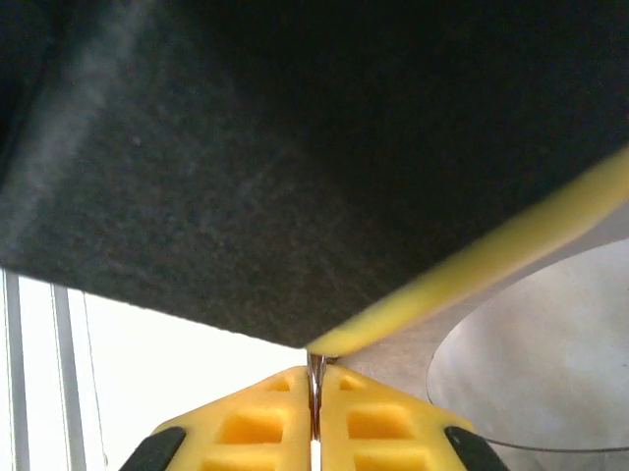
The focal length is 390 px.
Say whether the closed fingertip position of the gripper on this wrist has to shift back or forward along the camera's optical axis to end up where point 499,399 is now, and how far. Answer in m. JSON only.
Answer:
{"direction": "forward", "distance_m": 0.052}

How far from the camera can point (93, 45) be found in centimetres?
2.4

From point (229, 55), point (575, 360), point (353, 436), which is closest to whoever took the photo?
point (229, 55)

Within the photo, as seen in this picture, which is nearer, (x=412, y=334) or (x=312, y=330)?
(x=312, y=330)

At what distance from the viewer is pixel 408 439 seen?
0.205 feet

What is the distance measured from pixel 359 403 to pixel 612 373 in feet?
0.404

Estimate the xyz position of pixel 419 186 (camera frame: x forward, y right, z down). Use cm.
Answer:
(2.9, 0.8, -0.4)

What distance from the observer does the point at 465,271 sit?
0.035 meters

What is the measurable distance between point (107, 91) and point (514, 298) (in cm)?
16.3

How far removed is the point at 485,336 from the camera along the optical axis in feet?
0.501

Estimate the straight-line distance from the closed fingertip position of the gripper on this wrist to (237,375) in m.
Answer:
0.088

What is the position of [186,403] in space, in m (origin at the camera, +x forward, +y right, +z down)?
(0.171, -0.057, 0.073)

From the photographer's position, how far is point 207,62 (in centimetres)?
2.3

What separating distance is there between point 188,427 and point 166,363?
12.5cm

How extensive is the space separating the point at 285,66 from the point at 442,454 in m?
0.058

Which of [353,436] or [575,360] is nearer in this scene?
[353,436]

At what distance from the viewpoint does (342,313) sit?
40 millimetres

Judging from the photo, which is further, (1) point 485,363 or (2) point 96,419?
(2) point 96,419

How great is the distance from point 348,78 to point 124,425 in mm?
200

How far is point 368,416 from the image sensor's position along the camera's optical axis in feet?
0.235

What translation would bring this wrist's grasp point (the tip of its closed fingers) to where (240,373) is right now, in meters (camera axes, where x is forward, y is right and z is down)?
(0.076, -0.033, 0.024)

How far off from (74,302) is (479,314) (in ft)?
0.644

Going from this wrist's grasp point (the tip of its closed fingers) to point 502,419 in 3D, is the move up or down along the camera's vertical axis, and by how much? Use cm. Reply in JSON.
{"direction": "down", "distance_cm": 3.2}

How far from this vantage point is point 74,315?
0.197 metres

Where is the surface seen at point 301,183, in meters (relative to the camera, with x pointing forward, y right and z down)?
(0.029, -0.001, -0.004)

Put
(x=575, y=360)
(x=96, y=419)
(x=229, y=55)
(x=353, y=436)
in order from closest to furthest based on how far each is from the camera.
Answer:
1. (x=229, y=55)
2. (x=353, y=436)
3. (x=575, y=360)
4. (x=96, y=419)

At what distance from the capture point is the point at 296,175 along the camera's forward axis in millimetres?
28
